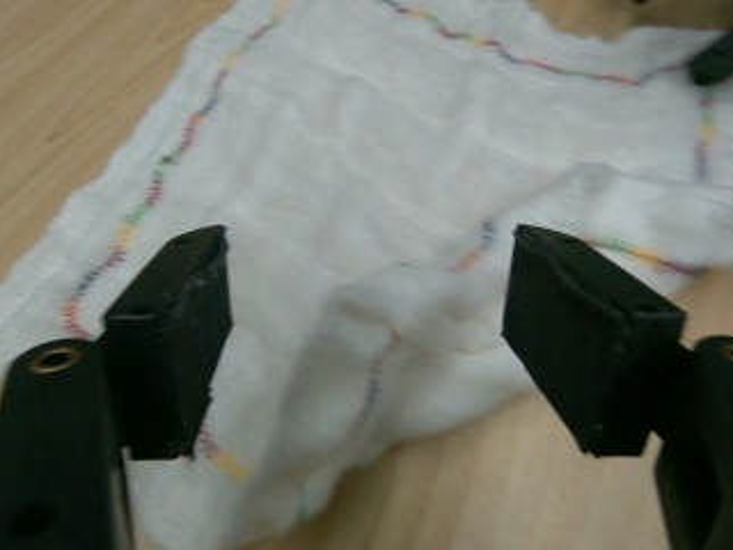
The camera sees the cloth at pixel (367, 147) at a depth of 21.1 cm.
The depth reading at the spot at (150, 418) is 7.4 cm.
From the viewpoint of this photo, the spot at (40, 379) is 6.5 cm away.
